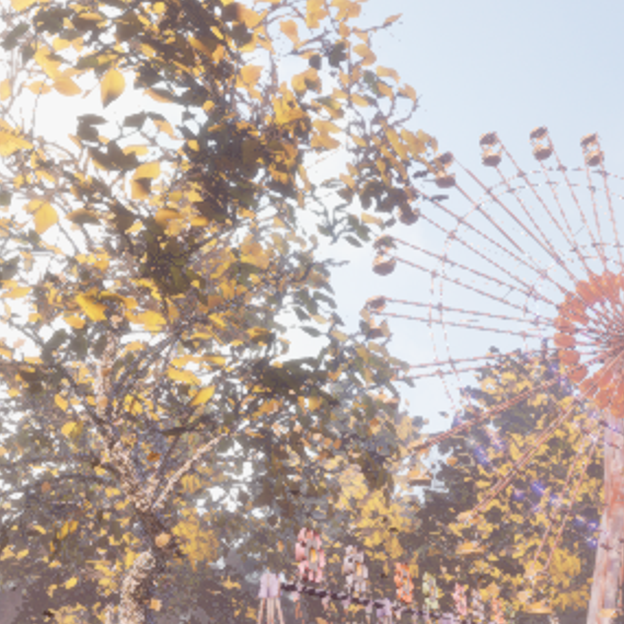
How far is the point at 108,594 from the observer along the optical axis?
56.2 metres

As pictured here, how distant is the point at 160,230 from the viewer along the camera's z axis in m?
24.4

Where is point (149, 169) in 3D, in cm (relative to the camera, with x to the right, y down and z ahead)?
(-537, -473, 2439)

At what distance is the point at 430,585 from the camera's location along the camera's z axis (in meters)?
21.5

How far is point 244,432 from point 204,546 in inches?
1230

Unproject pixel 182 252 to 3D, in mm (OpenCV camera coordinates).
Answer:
(-4447, -2012, 25078)

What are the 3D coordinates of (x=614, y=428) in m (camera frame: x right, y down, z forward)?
(21.81, 8.37, 48.64)

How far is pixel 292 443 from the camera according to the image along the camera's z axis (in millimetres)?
37869

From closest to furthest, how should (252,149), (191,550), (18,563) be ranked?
(252,149), (191,550), (18,563)

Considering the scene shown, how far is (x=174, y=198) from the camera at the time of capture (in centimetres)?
2391

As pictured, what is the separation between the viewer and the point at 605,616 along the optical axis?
4249 cm

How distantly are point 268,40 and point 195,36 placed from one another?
2774 mm

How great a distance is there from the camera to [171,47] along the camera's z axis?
2043 cm

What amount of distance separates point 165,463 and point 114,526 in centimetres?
1650

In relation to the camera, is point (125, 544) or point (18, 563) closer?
point (125, 544)

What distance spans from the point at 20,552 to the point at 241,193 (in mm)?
42918

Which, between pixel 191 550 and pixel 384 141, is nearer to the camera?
pixel 384 141

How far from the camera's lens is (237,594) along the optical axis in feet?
209

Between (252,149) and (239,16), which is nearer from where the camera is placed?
(239,16)

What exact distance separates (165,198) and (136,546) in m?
36.7

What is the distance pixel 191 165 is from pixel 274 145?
3.19m

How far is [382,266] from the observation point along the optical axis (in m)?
51.8

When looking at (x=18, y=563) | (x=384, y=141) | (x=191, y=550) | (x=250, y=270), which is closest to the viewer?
(x=384, y=141)
